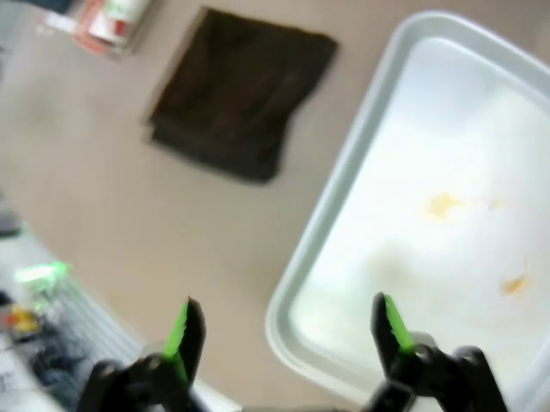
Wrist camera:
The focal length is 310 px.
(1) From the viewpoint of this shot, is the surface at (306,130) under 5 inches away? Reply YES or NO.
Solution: NO
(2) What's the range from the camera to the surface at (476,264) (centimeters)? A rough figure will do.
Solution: about 24 centimeters
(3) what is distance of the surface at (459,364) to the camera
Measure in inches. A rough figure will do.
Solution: about 3 inches
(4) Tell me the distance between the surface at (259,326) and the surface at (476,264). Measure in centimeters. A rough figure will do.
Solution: about 21 centimeters
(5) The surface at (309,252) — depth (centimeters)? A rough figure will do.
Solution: about 26 centimeters
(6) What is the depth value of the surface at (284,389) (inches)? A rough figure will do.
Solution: about 12 inches
